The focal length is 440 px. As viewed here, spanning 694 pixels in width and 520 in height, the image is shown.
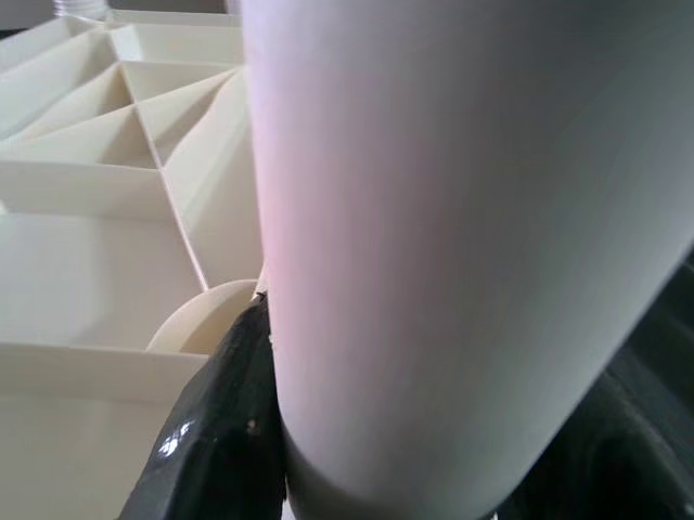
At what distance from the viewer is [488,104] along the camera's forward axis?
42 millimetres

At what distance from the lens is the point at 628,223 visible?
0.05 m

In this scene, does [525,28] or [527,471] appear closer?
[525,28]

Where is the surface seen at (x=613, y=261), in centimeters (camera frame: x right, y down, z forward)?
(3.0, 0.1, 5.0)

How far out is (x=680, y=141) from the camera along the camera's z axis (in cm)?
4.2

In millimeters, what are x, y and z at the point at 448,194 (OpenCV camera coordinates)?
(11, -6, 46)

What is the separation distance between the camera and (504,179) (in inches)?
1.76

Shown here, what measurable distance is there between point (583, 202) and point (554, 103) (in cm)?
1.1

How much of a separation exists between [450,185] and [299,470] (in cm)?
4.4

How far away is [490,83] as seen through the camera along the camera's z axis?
0.04 m

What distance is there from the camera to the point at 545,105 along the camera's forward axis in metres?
0.04

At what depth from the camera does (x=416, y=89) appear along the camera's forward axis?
1.67 inches

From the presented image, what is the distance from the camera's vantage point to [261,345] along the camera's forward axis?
0.07 meters

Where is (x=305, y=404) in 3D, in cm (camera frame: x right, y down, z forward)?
(-0.5, 1.9, 5.6)

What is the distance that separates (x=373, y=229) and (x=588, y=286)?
0.086 feet

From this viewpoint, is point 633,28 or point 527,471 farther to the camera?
point 527,471

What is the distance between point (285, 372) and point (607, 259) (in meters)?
0.04

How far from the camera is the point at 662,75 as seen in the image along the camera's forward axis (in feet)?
0.13

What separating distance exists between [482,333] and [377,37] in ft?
0.12

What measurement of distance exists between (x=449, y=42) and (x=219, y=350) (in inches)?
2.09
